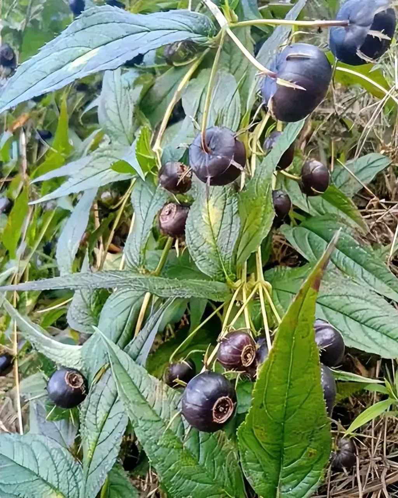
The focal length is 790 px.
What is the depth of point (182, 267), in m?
0.230
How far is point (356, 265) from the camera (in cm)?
23.0
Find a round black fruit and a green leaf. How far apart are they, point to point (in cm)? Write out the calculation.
Round black fruit: pixel (300, 74), depth ≈ 18.6 cm
Green leaf: pixel (261, 197), depth ≈ 20.7 cm
Difference across the image ≈ 2.8 cm
Depth difference = 20.7 - 18.6 = 2.1 cm
Straight-line distance = √(difference across the image² + depth difference²) = √(2.8² + 2.1²) = 3.5 cm
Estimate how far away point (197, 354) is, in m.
0.227
